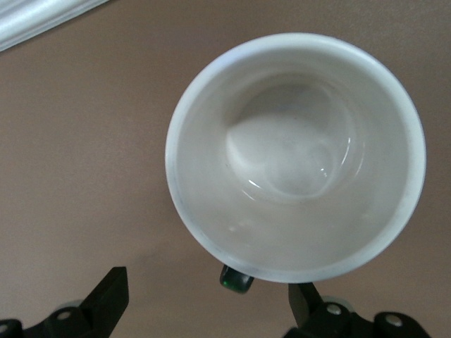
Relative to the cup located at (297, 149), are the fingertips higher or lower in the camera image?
Lower
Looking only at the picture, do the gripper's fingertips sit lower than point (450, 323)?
No
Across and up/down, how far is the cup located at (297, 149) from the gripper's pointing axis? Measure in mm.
Right: 54 mm, up: 71 mm
